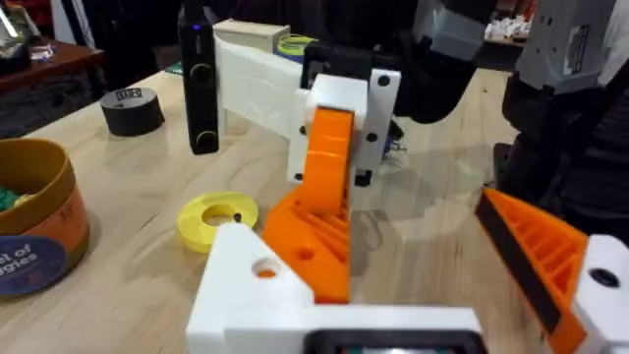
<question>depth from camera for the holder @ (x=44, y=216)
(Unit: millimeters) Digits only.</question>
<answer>306</answer>
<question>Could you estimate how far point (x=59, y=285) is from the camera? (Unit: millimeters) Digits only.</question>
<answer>343</answer>
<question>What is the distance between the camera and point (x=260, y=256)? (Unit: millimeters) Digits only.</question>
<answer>136</answer>
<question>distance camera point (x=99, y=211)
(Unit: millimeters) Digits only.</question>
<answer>429</answer>
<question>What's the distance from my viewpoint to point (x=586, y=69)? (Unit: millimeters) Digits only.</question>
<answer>349</answer>
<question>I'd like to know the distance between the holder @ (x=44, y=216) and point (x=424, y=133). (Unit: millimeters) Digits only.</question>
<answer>525</answer>
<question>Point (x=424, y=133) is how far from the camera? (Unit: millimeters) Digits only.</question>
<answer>604</answer>
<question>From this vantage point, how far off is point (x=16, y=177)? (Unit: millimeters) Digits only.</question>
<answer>385</answer>
